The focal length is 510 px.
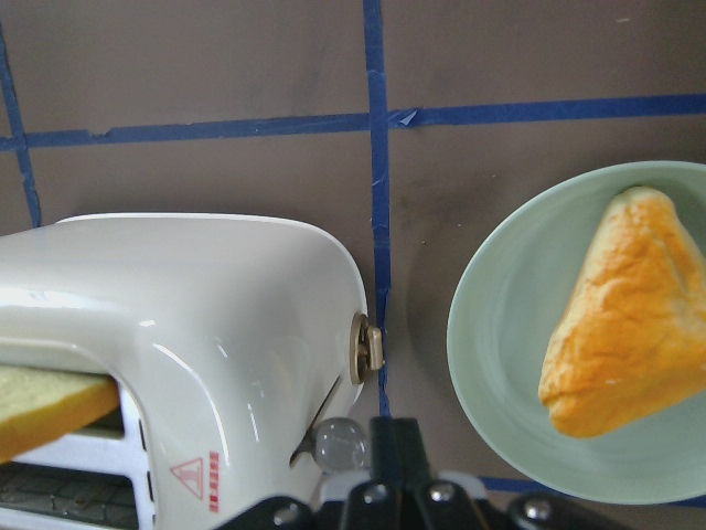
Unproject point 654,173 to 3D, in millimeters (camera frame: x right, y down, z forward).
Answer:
(147, -44, 253)

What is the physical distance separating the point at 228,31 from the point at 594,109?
207 millimetres

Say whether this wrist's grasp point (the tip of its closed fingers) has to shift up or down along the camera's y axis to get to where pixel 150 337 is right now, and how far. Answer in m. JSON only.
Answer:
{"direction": "up", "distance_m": 0.034}

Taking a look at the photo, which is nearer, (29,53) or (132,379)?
(132,379)

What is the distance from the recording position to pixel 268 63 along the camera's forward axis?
29.4 cm

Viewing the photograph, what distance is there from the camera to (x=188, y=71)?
30.5 cm

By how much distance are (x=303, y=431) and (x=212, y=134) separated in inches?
7.77

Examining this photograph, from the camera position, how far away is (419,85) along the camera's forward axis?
28.1cm

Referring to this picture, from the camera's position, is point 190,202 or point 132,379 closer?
point 132,379

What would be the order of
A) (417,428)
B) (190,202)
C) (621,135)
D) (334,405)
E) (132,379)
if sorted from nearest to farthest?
(417,428)
(132,379)
(334,405)
(621,135)
(190,202)

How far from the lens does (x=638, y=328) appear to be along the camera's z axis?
249 millimetres

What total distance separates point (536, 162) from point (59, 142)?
0.30m

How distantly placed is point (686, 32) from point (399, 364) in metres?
0.24

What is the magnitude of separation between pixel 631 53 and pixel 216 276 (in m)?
0.23

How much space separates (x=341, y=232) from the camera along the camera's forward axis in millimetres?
315

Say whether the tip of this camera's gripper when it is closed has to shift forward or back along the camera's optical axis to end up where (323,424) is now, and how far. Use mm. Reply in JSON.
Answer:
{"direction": "forward", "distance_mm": 43}

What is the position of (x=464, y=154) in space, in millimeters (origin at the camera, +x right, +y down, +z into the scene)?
(59, -61, 287)

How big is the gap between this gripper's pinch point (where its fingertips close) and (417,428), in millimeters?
18

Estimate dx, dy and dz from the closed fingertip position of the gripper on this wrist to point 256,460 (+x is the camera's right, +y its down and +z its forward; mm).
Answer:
(-47, 9, 18)

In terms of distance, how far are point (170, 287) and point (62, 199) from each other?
0.21 m

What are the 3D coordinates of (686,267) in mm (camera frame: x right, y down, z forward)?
(158, 3, 246)

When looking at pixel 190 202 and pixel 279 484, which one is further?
pixel 190 202

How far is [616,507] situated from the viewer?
333 millimetres

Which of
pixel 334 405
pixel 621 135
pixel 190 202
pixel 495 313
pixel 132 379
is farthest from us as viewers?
pixel 190 202

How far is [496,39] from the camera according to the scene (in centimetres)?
26.6

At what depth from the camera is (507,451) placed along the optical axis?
30.9cm

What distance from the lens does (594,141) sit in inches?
10.69
